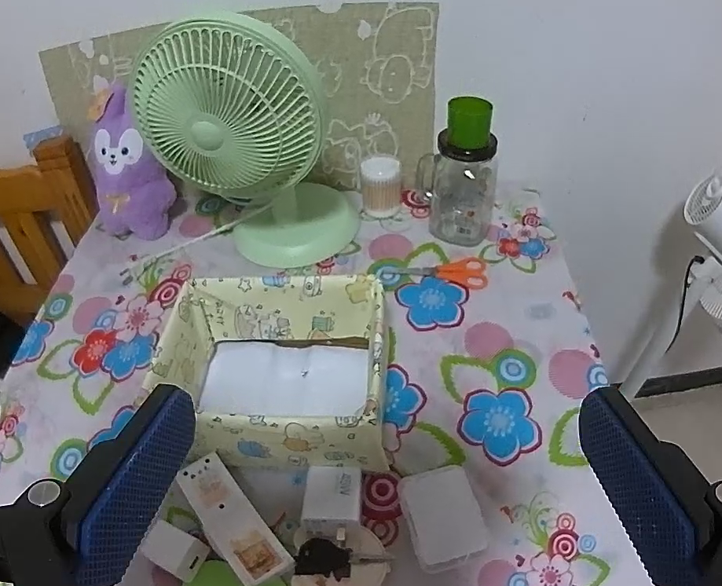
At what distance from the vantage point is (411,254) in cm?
62.8

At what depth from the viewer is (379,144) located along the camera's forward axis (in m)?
0.694

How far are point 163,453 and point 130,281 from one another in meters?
0.592

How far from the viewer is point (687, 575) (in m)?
0.057

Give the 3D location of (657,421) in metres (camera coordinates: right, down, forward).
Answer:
(0.854, 0.393, 1.188)

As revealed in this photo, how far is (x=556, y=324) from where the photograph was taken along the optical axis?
1.730 feet

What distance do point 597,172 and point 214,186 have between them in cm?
59.2

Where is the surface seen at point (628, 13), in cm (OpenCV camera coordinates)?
(37.5, -38.7, 51.9)

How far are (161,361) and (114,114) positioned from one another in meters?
0.416

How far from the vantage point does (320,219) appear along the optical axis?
656 mm

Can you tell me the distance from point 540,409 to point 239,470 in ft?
0.981

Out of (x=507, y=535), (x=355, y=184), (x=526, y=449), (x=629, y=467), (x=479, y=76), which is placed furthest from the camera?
(x=355, y=184)

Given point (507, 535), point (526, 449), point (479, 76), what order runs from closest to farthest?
1. point (507, 535)
2. point (526, 449)
3. point (479, 76)

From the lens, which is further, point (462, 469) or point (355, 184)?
point (355, 184)

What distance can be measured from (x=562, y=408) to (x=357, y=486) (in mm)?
220

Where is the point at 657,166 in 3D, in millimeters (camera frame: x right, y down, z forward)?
(506, -209, 693)

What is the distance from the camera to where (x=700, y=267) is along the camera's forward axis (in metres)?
0.640

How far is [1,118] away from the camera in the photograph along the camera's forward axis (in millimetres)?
637

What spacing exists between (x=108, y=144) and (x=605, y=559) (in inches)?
30.53

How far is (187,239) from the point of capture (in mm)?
680

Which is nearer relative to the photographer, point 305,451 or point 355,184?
point 305,451

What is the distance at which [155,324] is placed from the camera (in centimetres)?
56.4

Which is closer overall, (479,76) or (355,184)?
(479,76)
